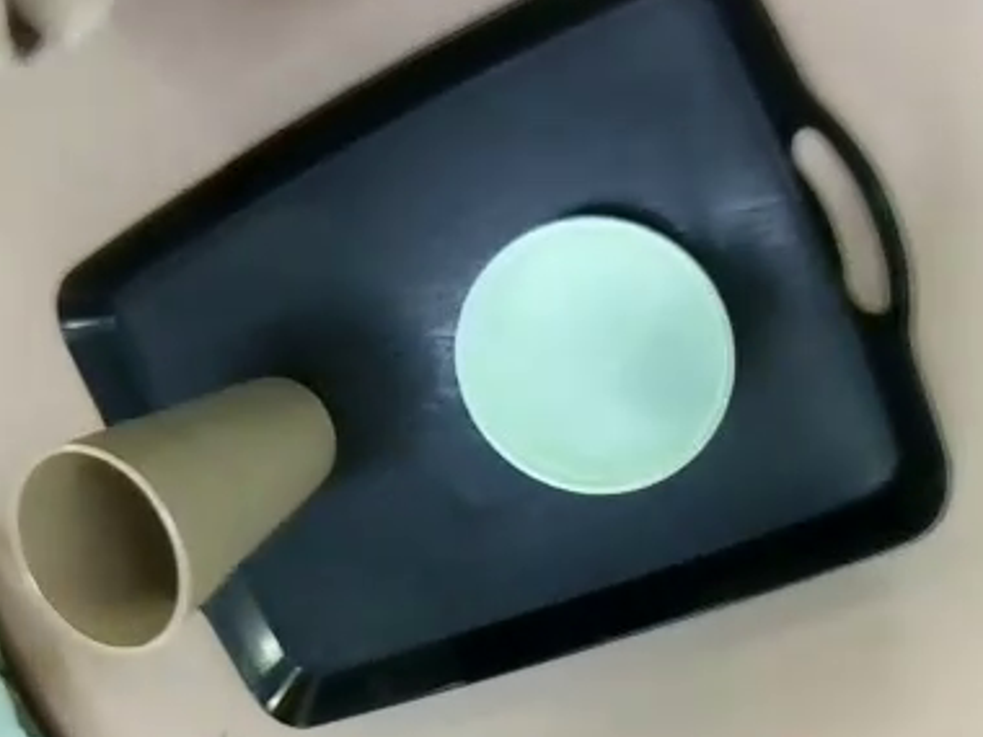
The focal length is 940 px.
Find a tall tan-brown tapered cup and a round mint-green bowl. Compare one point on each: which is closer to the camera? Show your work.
Tall tan-brown tapered cup: at (179, 510), depth ≈ 32.4 cm
Round mint-green bowl: at (591, 355), depth ≈ 38.0 cm
Depths: 32.4 < 38.0
Closer: tall tan-brown tapered cup
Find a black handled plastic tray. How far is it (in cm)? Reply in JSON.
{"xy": [438, 200], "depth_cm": 42.2}
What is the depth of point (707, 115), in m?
0.380
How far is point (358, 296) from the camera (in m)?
0.447
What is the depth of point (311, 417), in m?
0.452
